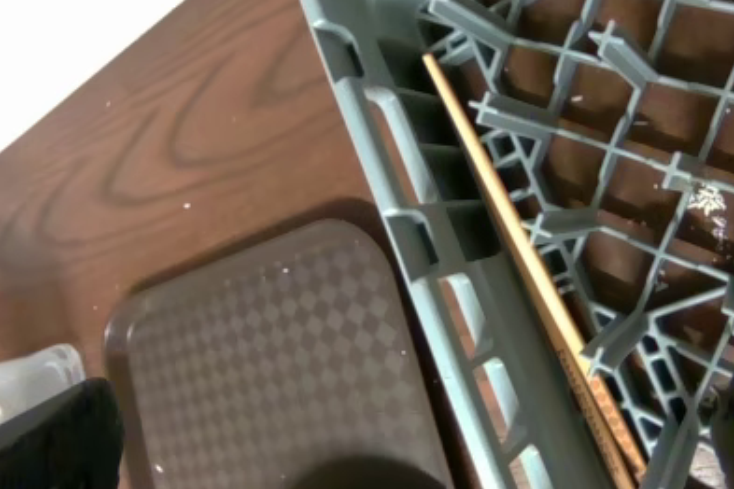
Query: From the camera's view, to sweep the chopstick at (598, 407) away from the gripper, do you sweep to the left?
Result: No.
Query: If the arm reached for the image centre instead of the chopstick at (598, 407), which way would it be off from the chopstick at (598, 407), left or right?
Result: Left.
